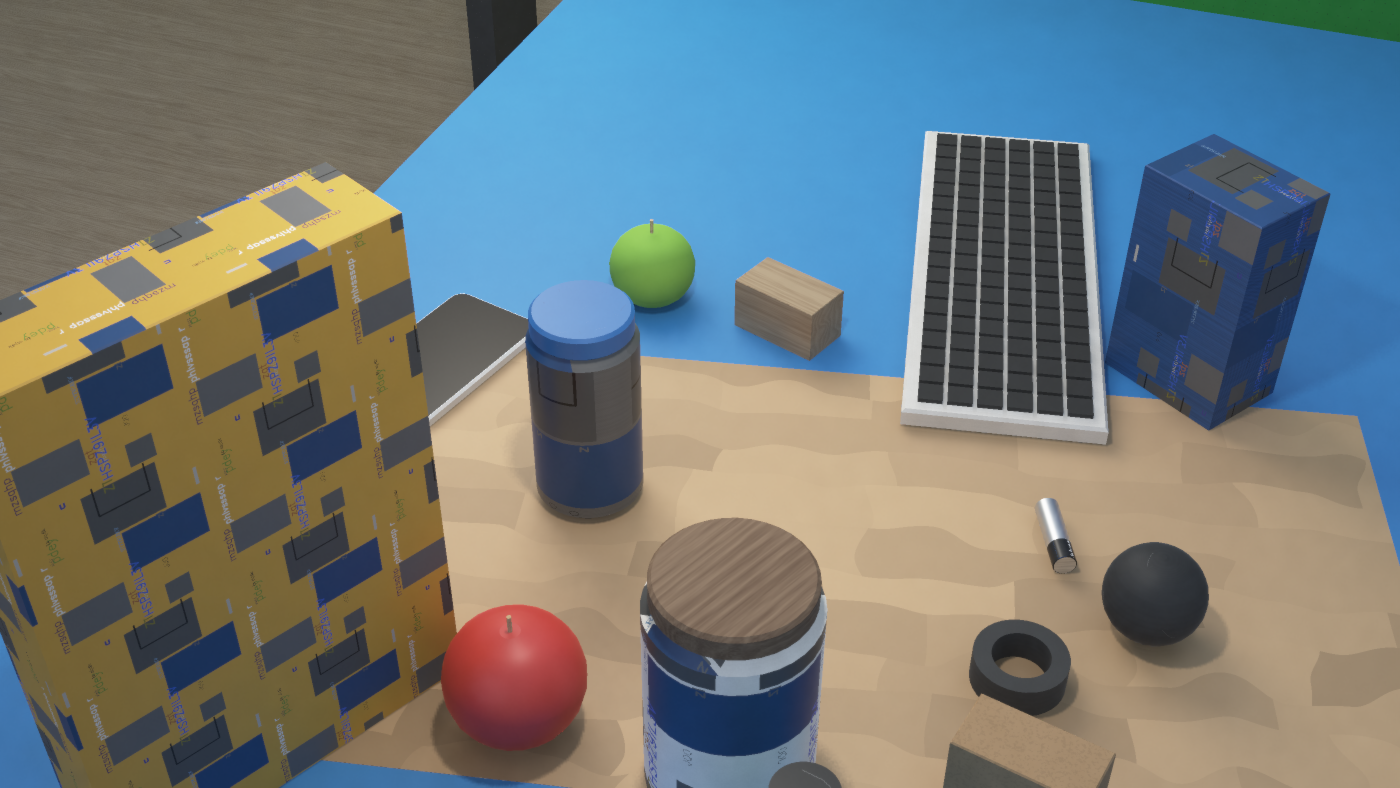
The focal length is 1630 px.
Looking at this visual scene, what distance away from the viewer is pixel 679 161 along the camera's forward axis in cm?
130.3

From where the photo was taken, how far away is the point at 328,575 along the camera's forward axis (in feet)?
2.56

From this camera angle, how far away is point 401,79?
2970 millimetres

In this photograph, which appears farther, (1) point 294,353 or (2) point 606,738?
(2) point 606,738

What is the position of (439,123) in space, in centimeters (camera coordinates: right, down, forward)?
(-45.4, -47.1, 284.7)

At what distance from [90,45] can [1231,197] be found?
8.555ft

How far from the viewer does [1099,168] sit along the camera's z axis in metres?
1.30

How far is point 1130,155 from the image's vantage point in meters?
1.31

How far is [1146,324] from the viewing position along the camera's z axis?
3.464ft

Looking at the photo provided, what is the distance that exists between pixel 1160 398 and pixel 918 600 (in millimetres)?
254

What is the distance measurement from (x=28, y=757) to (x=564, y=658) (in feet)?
0.93

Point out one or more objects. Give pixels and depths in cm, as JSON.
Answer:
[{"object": "box", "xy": [1213, 278], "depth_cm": 99.5}, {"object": "battery", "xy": [1055, 536], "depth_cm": 95.2}]

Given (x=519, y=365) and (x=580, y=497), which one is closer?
(x=580, y=497)

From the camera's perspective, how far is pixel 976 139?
4.260 feet

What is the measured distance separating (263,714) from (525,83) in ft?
2.44

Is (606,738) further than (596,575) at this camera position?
No

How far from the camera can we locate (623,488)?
97.0cm

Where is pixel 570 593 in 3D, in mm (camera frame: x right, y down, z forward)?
(-74, 114, 934)
